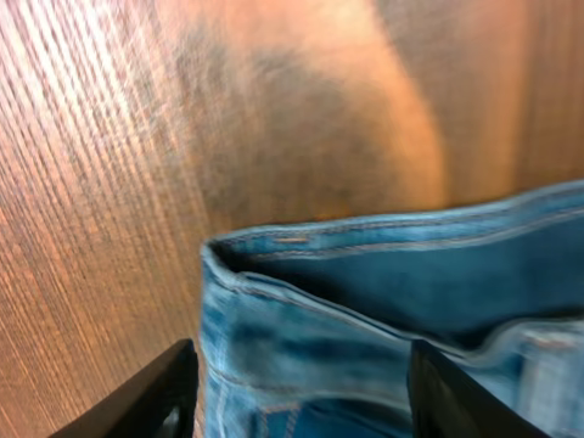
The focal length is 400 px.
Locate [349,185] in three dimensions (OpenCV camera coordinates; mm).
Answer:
(18, -10, 121)

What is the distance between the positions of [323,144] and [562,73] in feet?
0.231

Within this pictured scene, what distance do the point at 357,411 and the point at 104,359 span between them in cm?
9.3

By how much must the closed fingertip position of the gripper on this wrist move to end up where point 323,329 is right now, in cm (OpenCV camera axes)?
(0.8, 0.4, 4.0)

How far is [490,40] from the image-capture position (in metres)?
0.107

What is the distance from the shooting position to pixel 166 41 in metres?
0.113

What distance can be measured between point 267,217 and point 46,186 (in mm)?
71

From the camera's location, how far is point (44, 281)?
5.38 inches

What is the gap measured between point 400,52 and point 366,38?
1.0cm

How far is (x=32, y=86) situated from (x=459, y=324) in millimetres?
154

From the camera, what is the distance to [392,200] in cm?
12.1

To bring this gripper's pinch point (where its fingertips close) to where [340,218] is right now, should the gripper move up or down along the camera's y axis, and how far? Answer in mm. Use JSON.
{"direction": "up", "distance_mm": 34}

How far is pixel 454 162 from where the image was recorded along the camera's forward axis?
117mm

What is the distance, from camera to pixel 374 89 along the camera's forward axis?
113 millimetres

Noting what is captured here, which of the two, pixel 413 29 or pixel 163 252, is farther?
pixel 163 252

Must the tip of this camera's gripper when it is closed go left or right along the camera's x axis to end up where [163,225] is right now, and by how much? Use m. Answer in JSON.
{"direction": "left", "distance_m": 0.044}

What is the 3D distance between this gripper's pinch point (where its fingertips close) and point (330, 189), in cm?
5.1

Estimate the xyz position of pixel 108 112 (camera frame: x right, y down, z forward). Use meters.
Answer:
(-0.055, -0.032, 0.120)

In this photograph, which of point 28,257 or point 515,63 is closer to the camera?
point 515,63

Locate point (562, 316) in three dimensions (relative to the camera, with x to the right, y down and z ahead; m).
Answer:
(0.093, 0.034, 0.130)

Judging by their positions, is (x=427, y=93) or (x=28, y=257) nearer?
(x=427, y=93)

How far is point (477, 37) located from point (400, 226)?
5.8 centimetres

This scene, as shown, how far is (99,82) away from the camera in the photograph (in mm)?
117

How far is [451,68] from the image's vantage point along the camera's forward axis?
0.360 feet

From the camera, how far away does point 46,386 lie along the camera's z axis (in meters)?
0.149
